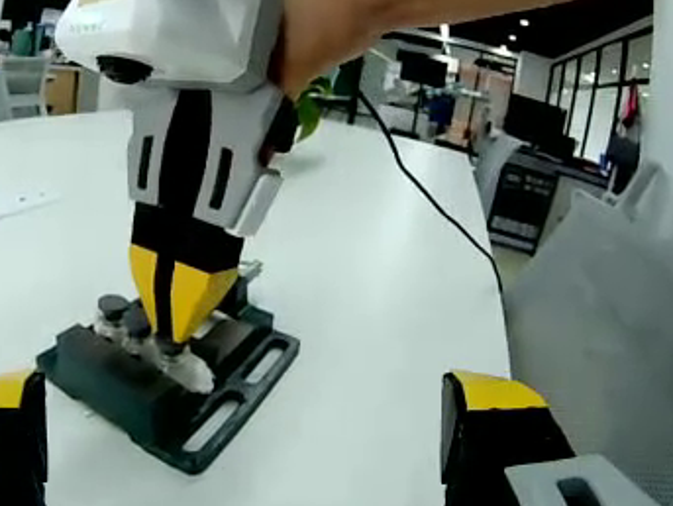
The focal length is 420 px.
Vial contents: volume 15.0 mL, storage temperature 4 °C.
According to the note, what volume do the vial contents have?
15.0 mL
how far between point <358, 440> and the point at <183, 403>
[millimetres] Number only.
116
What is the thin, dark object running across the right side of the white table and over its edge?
It is a black cable.
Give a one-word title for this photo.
Gripping
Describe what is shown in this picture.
A hand holds a white and black gripper with yellow tips over a small vial in a dark rack on a white table, with an office-like room behind and another gripper's yellow and black fingers at the lower edges.
